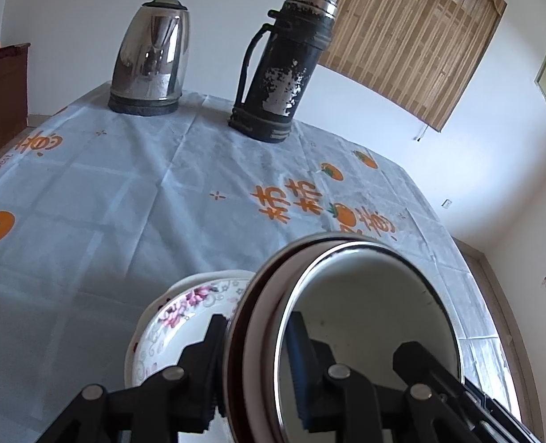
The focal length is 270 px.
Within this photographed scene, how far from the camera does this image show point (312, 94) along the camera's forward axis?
5.626 feet

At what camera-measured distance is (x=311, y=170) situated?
1.745 ft

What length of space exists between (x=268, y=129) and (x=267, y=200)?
0.211 meters

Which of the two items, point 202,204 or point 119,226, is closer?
point 119,226

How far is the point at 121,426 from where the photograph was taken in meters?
0.053

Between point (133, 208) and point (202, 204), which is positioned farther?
point (202, 204)

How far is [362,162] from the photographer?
69.8cm

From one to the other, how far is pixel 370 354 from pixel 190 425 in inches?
4.40

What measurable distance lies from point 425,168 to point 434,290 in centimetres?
237.5

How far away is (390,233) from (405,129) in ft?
5.828

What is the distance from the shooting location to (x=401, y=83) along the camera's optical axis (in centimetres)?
163.4

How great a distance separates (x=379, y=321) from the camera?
5.08 inches

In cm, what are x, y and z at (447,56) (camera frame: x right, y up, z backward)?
(131.1, 127.8, -143.9)

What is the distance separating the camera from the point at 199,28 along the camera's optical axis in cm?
135.9

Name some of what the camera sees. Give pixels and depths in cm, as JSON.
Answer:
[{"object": "worn black flask", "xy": [282, 69], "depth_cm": 45.5}, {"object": "pale blue cloth", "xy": [87, 197], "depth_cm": 27.2}, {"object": "floral plate", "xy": [176, 327], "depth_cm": 18.0}, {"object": "steel kettle", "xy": [152, 60], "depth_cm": 42.0}]

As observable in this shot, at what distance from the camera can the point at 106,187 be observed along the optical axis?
0.295 metres

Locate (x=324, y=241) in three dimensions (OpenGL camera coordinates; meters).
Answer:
(0.021, -0.008, -0.109)

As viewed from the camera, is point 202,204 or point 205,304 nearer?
point 205,304
